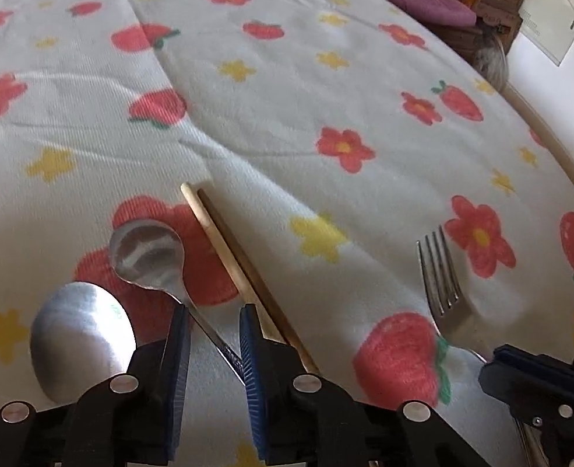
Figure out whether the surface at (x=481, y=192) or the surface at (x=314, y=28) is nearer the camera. the surface at (x=481, y=192)
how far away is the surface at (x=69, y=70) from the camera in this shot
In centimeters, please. approx. 20 centimetres
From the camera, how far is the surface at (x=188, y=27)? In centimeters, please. approx. 25 centimetres
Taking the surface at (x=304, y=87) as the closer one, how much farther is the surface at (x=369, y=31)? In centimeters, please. approx. 8 centimetres
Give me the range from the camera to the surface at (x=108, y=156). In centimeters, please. approx. 17 centimetres
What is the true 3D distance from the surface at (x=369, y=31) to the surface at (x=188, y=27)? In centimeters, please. approx. 18 centimetres
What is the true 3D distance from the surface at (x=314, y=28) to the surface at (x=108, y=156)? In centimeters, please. approx. 23 centimetres
